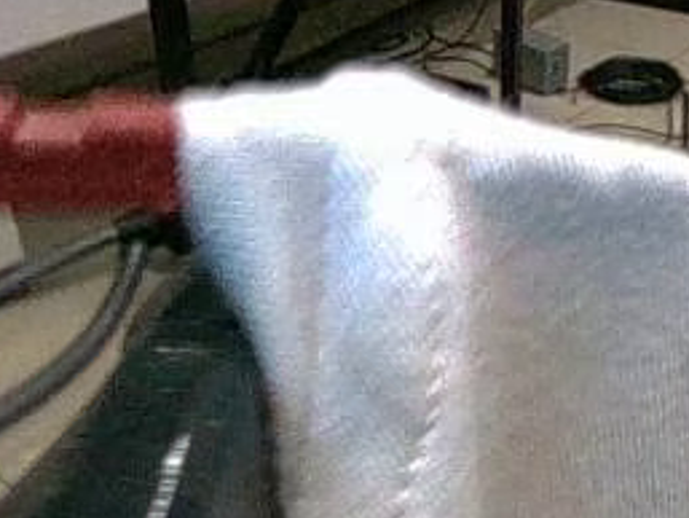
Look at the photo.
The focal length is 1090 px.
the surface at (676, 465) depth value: 9.3cm
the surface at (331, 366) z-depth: 8.4cm
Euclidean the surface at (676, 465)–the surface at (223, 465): 4.4cm
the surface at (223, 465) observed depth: 6.8cm
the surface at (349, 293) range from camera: 8.4cm
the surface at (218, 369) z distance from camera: 7.0cm
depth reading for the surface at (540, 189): 8.7cm
